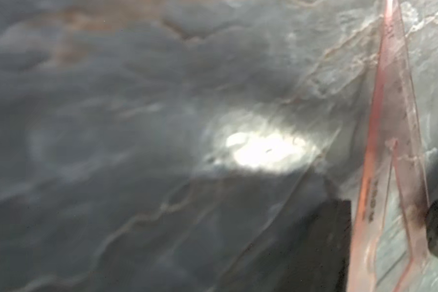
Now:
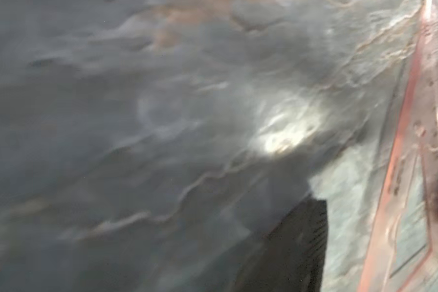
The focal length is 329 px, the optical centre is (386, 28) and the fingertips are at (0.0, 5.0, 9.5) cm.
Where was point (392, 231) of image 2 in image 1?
[369, 260]
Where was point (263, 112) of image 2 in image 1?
[209, 136]
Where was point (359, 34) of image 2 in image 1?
[327, 38]
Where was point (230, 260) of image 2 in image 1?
out of view
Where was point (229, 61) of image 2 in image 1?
[163, 77]
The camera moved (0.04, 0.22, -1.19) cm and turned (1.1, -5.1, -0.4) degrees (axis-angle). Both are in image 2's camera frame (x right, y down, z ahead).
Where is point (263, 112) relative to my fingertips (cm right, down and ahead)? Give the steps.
In image 1: (209, 136)
Lens distortion: small
Without the rotation = (209, 136) rotated by (-1.1, 5.1, 0.4) degrees = (243, 137)
Shift in y = 137 - 112 = 25 px
Pixels from centre = 137 - 28 = 109 px
Depth = (focal length × move down - pixels from centre × move ahead) / shift = (329 × 0.22 - 109 × (-1.19)) / 25 = (72.38 - (-129.71)) / 25 = 202.09 / 25 = 8.1 cm
Right of the camera ≈ -3.0 cm
Down from the camera ≈ 1.9 cm
From the fingertips = (right, down, depth) - fingertips = (-3.0, 1.9, 8.1) - (0.0, 5.0, 9.5) = (-3.0, -3.1, -1.4) cm
Between the fingers? no
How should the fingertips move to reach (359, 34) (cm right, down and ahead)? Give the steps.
In image 1: (327, 38)
Lens distortion: small
Without the rotation = (327, 38) rotated by (-1.1, 5.1, 0.4) degrees = (357, 44)
Shift in y = 44 - 34 = 10 px
Pixels from centre = 44 - 28 = 16 px
Depth = (focal length × move down - pixels from centre × move ahead) / shift = (329 × 0.22 - 16 × (-1.19)) / 10 = (72.38 - (-19.04)) / 10 = 91.42 / 10 = 9.1 cm
Right of the camera = (x - centre x) × depth / focal length = (359 - 386) × 9.1 / 329 = -0.7 cm
Down from the camera = (y - centre y) × depth / focal length = (34 - 28) × 9.1 / 329 = 0.2 cm
From the fingertips = (right, down, depth) - fingertips = (-0.7, 0.2, 9.1) - (0.0, 5.0, 9.5) = (-0.7, -4.8, -0.4) cm
Between the fingers? no
